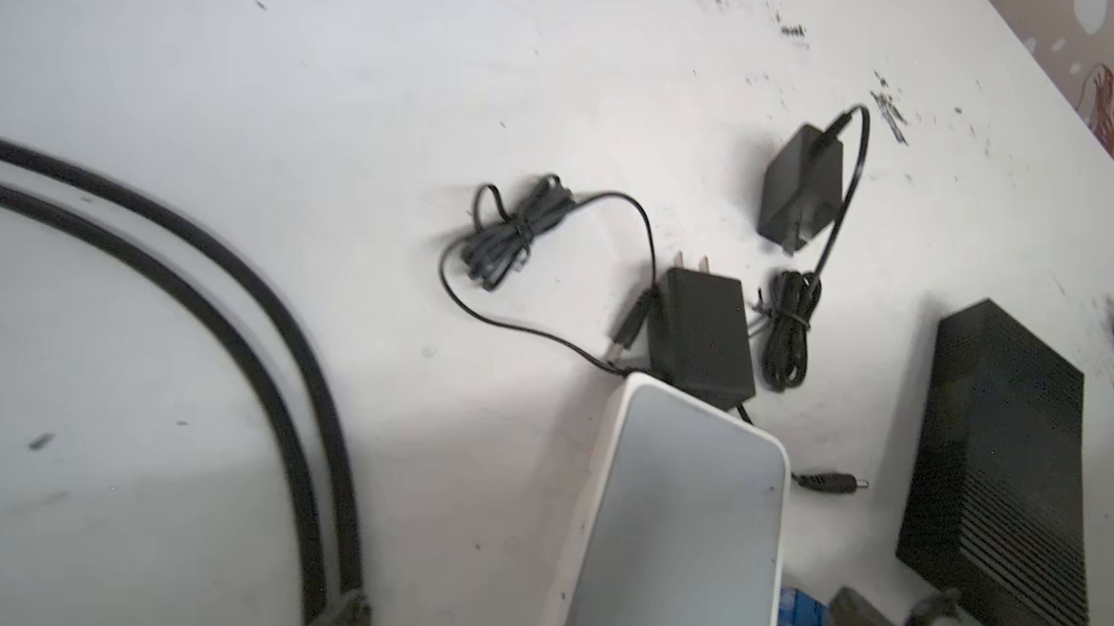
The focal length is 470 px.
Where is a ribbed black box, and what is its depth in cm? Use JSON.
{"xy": [992, 524], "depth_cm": 19.0}
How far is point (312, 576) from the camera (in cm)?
13.3
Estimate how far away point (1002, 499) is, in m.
0.197
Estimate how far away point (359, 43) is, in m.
0.217
